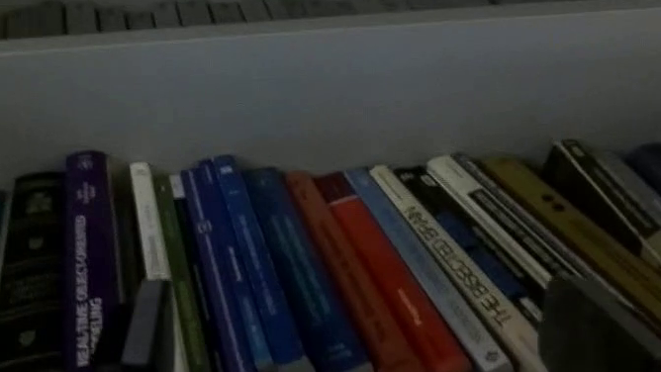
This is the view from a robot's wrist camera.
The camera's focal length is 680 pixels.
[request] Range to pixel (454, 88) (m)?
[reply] About 0.600m.
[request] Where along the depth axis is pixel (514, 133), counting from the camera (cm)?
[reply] Approximately 63.7cm.
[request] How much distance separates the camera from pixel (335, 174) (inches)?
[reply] 25.0in from the camera.
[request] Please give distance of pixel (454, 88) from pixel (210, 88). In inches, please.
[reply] Around 8.1in, point to point.
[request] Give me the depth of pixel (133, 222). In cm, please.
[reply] 55.6cm from the camera.
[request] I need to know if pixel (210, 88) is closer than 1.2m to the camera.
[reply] yes
